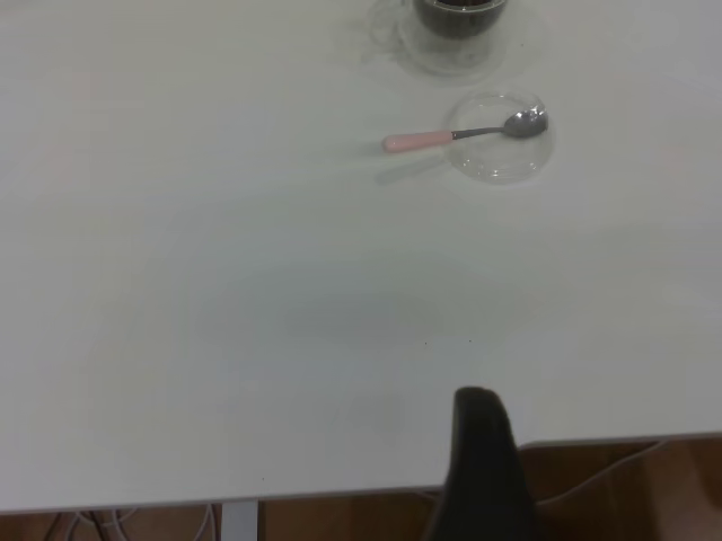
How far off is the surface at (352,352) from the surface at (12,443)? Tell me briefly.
Looks like 234 mm.

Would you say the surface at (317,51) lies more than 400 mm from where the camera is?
yes

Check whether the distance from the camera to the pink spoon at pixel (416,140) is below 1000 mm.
yes

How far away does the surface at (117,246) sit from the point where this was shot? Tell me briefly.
Maybe 525 mm.

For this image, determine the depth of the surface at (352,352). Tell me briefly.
The camera is 489 mm from the surface at (352,352).

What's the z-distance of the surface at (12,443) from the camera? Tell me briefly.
The surface at (12,443) sits about 465 mm away.

